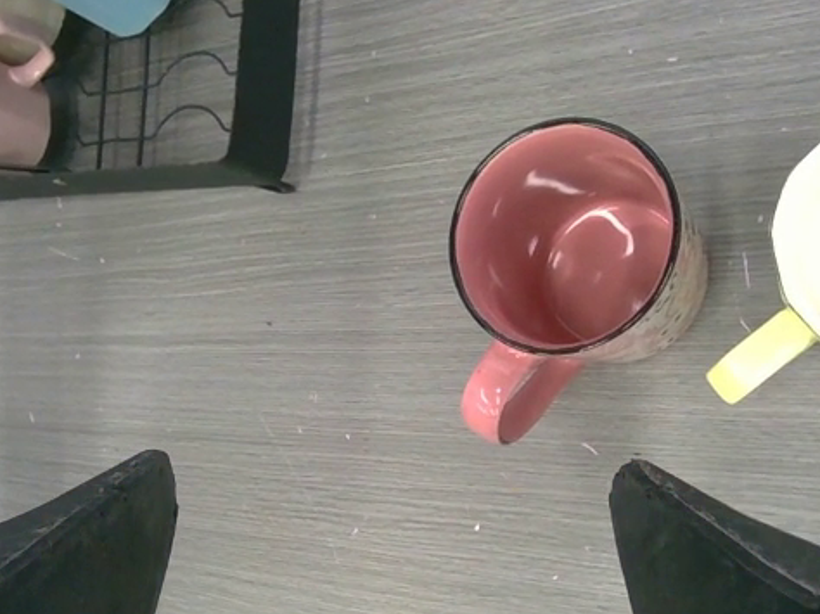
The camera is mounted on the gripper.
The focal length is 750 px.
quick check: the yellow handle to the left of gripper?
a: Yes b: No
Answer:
b
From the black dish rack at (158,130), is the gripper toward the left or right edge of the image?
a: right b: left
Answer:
a
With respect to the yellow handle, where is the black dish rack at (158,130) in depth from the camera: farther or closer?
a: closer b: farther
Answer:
b
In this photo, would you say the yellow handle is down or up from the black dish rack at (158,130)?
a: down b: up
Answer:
a
